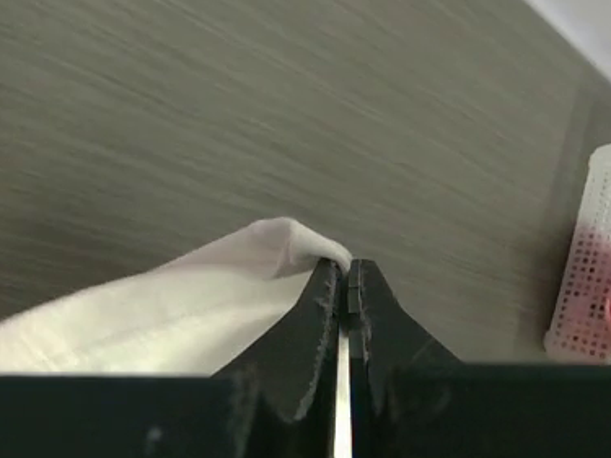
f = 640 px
Along the viewing direction, how far away is point (562, 85)?
Answer:
74.4 centimetres
Give the depth of point (292, 23) relative to the camera.
Answer:
50.9 centimetres
How far is point (360, 30) from where the picture was taken?
Answer:
55.1 centimetres
Which has the larger depth value, point (21, 269) or point (238, 123)?
Answer:
point (238, 123)
Point (170, 18) — depth?
Answer:
45.0 centimetres
depth from camera for point (69, 243)
Answer:
43.2 centimetres
